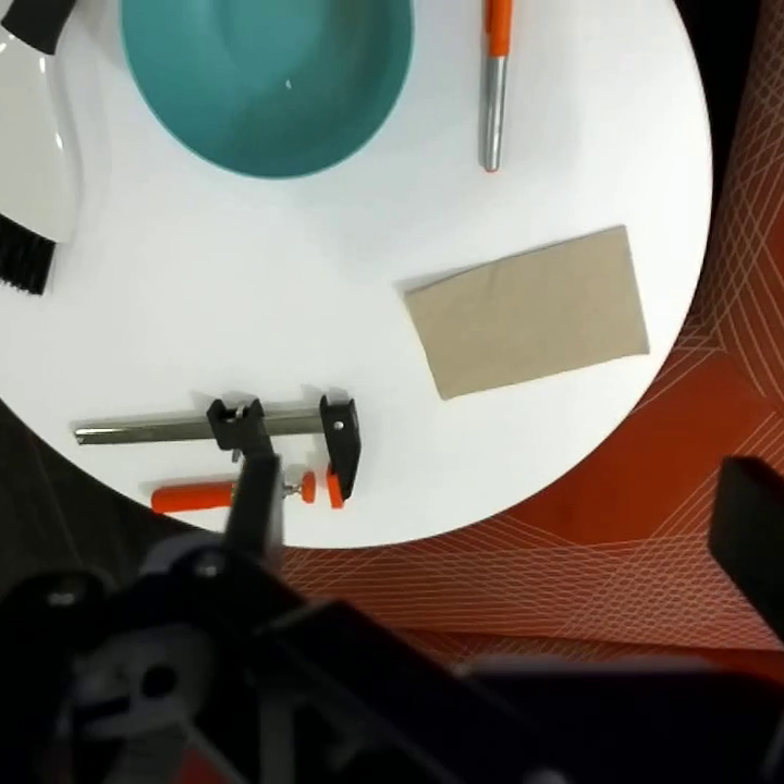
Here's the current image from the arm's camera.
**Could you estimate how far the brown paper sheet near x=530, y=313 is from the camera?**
Maybe 61.3 centimetres.

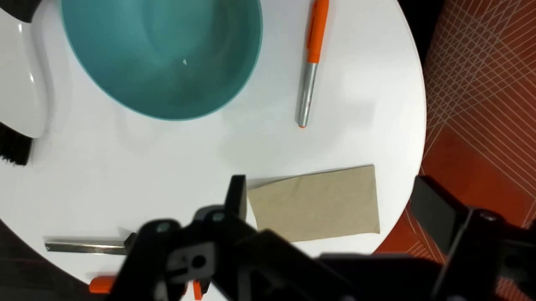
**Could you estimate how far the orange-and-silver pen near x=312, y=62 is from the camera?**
Maybe 32.7 centimetres.

